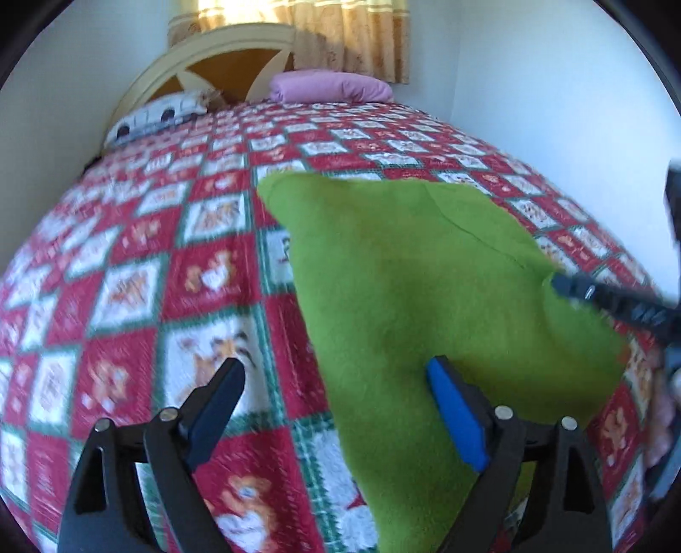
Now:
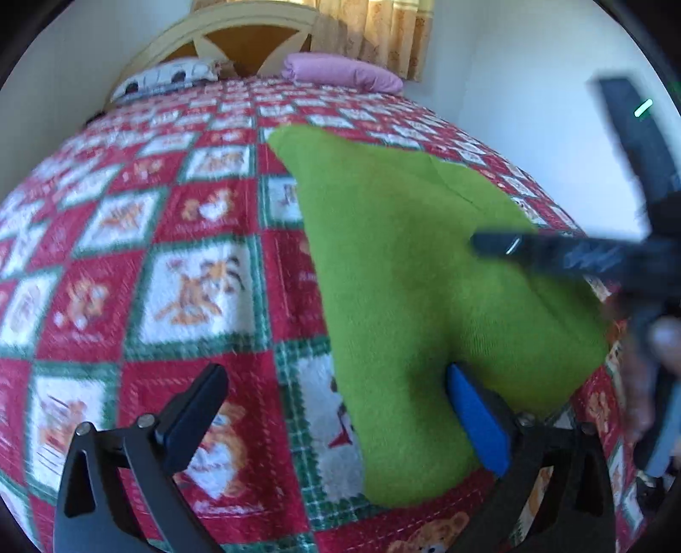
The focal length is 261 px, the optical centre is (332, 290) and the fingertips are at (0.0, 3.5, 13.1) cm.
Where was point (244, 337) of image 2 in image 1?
[261, 415]
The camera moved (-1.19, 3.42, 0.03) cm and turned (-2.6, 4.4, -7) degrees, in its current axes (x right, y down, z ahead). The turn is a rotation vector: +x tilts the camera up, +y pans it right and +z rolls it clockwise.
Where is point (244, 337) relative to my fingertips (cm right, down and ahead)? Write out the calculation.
In image 1: (261, 415)
Lens distortion: too large to triangulate
Estimated depth ~ 12.8 cm
Right of the camera ~ -4.5 cm
Down from the camera ~ 2.4 cm
Offset = (right, down, depth) - fingertips = (-4.5, 2.4, 12.8) - (0.0, 3.5, 13.1) = (-4.5, -1.1, -0.3) cm
Is that point where the fingertips would close? maybe
